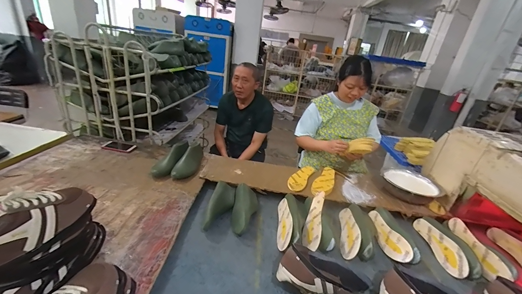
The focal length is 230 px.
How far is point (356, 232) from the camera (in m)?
0.885
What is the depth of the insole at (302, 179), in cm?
121.1
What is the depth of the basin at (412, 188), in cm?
117.7
